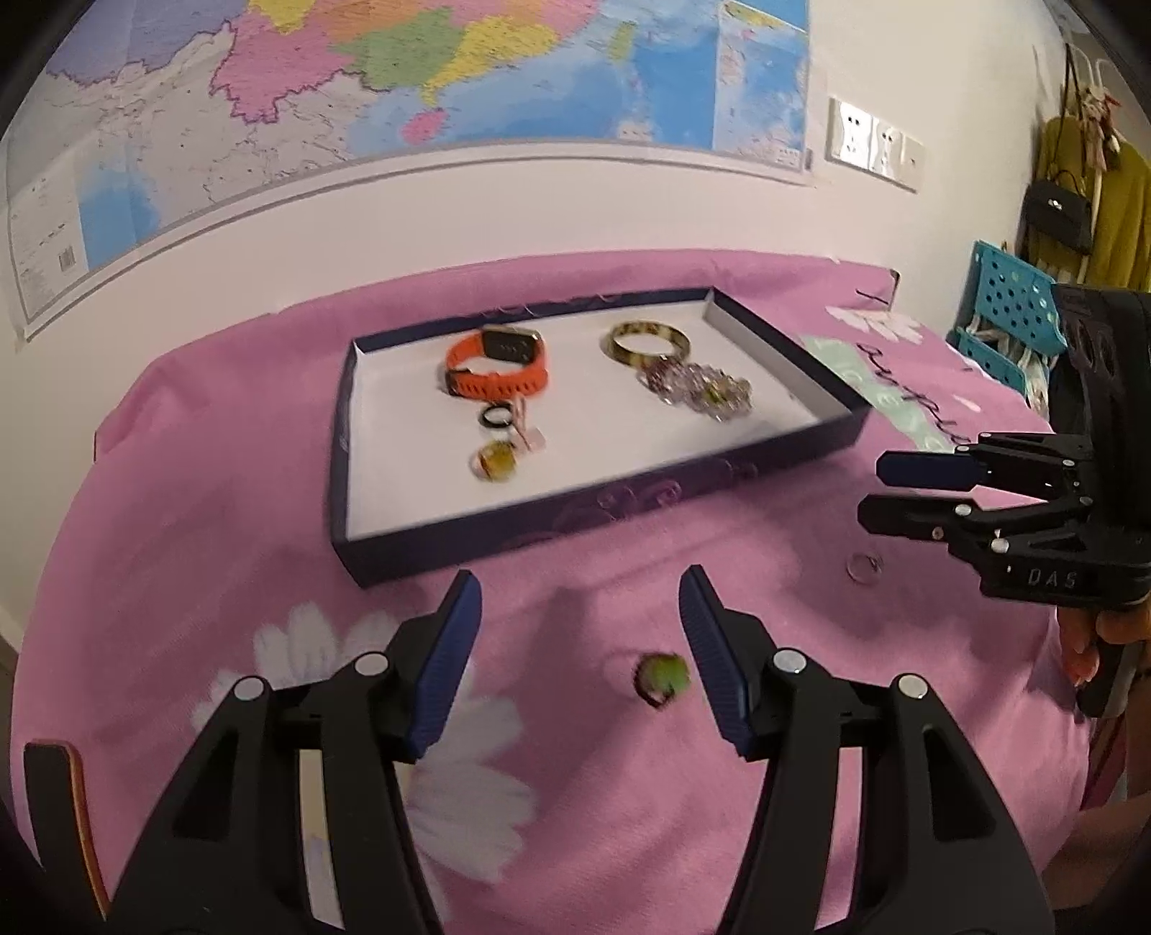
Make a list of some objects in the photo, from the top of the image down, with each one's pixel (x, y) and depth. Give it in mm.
- orange smartwatch: [525, 347]; 294 mm
- yellow patterned bangle: [681, 347]; 326 mm
- yellow stone ring: [496, 461]; 217 mm
- white shallow box: [406, 499]; 209 mm
- silver ring: [865, 569]; 181 mm

